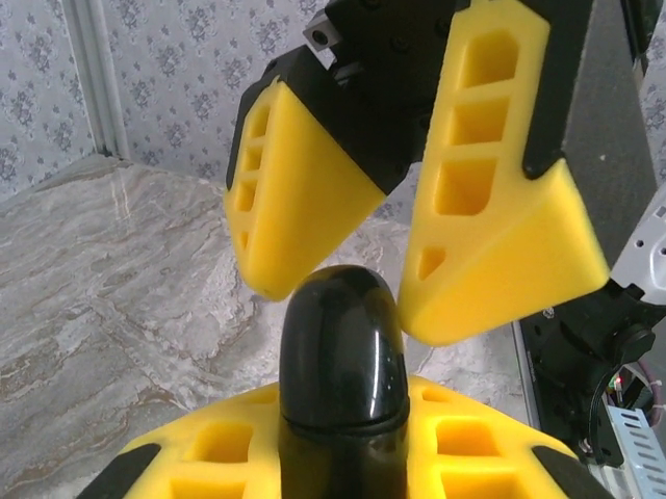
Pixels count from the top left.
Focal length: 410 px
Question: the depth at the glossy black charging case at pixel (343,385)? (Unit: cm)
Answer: The camera is 6 centimeters from the glossy black charging case at pixel (343,385).

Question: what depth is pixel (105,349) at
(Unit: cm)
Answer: About 41 centimeters.

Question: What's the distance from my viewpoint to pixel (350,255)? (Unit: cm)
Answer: Estimated at 58 centimeters.

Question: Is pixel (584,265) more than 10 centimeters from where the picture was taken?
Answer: Nope.

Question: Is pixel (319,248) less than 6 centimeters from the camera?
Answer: Nope.

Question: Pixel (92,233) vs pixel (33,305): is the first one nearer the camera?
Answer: Nope.

